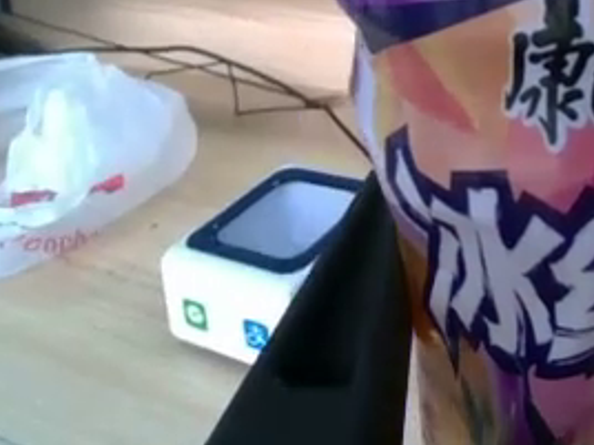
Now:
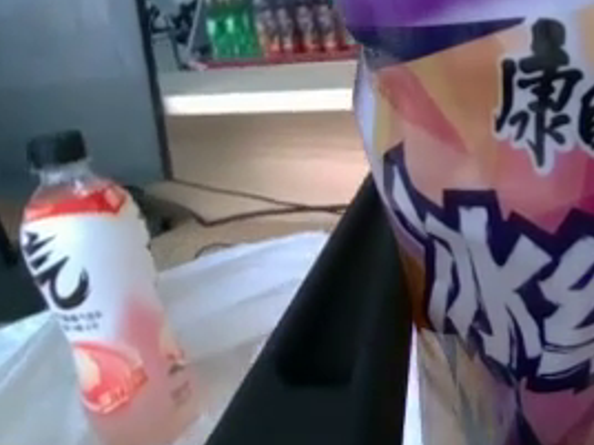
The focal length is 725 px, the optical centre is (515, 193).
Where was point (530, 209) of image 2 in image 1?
moved
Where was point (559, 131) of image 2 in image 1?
moved
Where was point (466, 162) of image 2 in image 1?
moved
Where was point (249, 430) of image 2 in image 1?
on the gripper
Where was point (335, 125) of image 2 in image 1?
out of view
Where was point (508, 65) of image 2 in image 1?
moved
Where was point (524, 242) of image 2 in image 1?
moved
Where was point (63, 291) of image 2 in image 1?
out of view
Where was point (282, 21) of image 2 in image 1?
out of view
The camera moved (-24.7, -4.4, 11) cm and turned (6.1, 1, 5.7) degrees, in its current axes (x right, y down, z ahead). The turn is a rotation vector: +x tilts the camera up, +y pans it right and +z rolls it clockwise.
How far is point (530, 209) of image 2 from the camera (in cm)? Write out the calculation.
Match in image 1: it moved, so can't triangulate
Depth ≈ 7.5 cm
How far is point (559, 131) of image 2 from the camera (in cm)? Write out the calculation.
Match in image 1: it moved, so can't triangulate
Depth ≈ 7.0 cm
